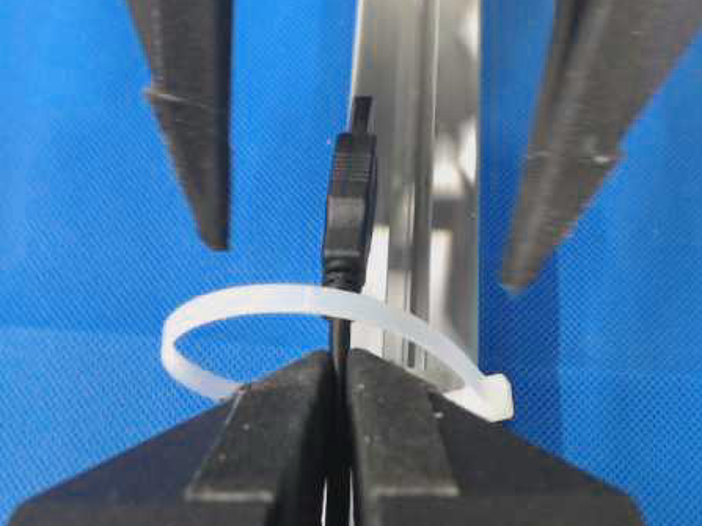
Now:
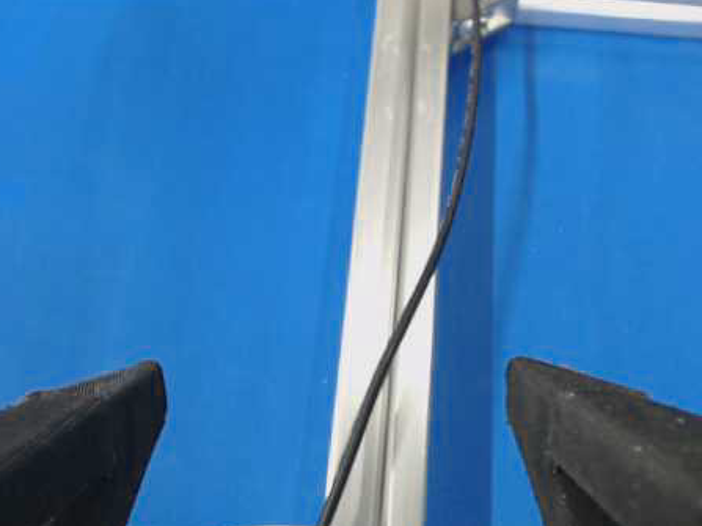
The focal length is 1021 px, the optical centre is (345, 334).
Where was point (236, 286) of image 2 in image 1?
hidden
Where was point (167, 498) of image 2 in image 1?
[122, 296]
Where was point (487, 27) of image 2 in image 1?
out of view
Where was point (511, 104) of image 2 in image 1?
out of view
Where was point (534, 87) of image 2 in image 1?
out of view
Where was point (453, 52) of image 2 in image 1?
out of view
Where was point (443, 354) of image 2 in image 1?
[489, 102]
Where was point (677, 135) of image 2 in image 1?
out of view
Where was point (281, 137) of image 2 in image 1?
out of view
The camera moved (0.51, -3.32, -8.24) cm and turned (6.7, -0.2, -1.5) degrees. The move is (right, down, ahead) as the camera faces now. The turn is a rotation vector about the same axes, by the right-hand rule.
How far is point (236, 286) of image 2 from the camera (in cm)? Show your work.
In image 1: hidden, so can't triangulate
Depth by eye ≈ 35.2 cm
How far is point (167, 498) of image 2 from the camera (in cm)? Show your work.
In image 1: (122, 296)
Lens distortion: small
Without the rotation = (122, 296) rotated by (-6.7, 0.2, 1.5) degrees = (125, 410)
Disparity in y = 410 − 498 = -88 px
Pixels from centre = 410 − 334 = 76 px
Depth = (focal length × move down − pixels from centre × move ahead) ÷ disparity = (1021 × (-3.32) − 76 × (-8.24)) ÷ (-88) = (-3389.72 − (-626.24)) ÷ (-88) = -2763.48 ÷ (-88) = 31.4 cm
